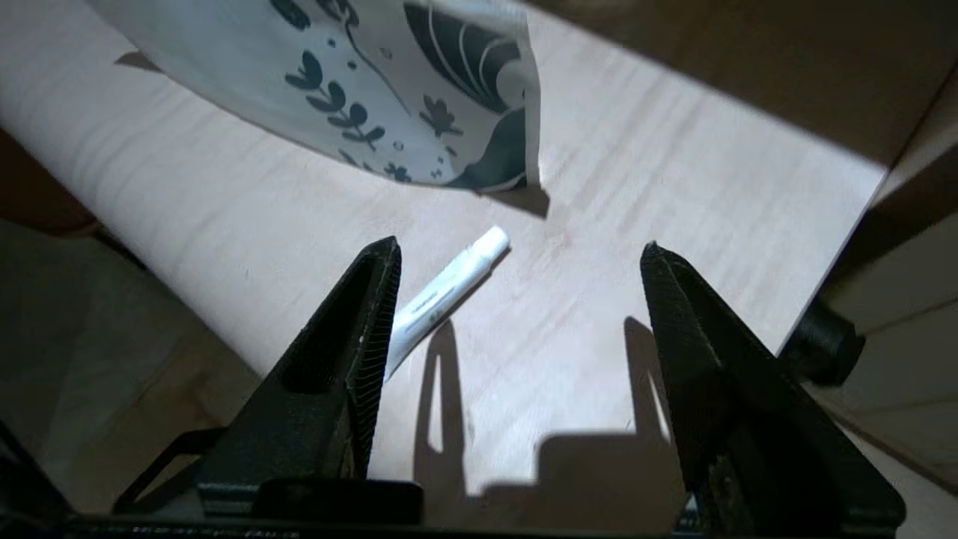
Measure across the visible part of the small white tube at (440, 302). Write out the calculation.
True size ≈ 1.3 cm
Opposite edges: (424, 287), (450, 312)
Size in the image = √((450 - 424)² + (312 - 287)²) = 36 px
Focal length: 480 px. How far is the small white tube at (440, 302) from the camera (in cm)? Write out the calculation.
Distance = focal length × true size / size in the image = 480 × 1.3 / 36 = 17.3 cm
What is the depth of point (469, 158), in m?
0.181
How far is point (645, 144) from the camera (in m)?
0.200
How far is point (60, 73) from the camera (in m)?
0.262
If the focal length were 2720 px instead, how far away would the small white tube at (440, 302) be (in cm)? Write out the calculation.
Distance = focal length × true size / size in the image = 2720 × 1.3 / 36 = 98.2 cm
